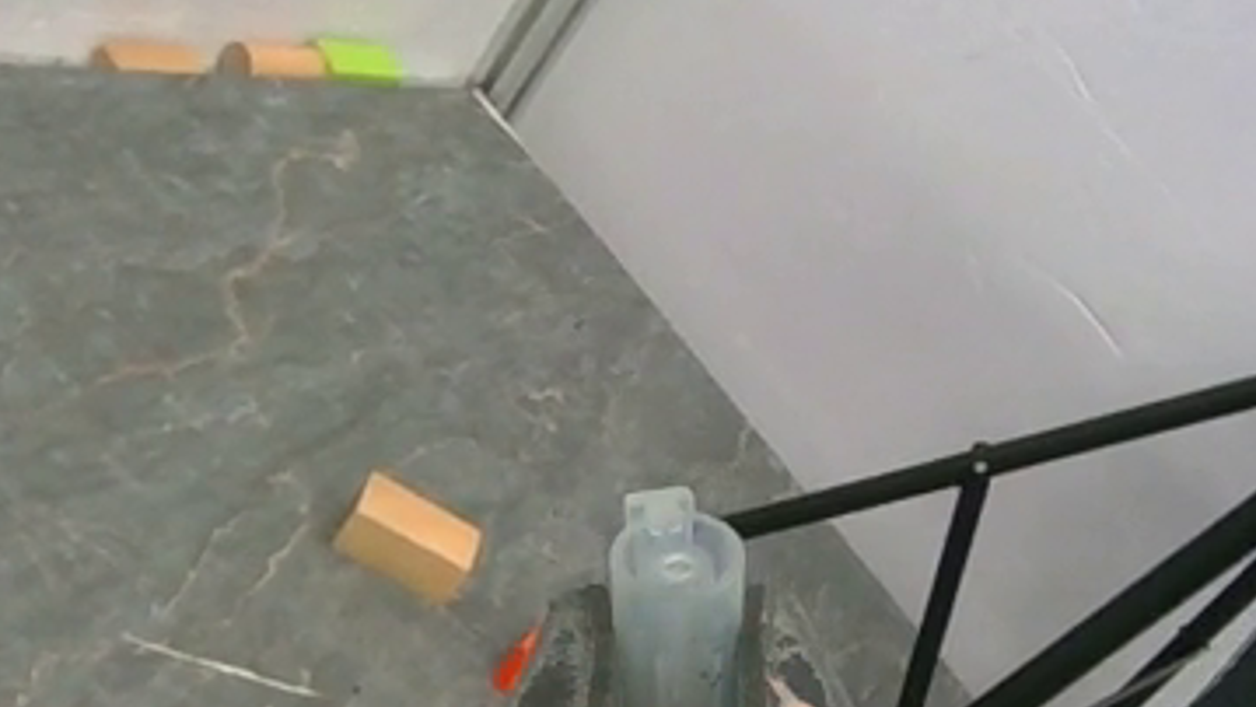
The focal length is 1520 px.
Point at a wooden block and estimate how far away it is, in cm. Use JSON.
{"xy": [407, 540], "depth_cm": 57.3}
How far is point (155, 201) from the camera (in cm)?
65.5
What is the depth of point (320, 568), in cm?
56.7
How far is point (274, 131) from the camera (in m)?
0.744
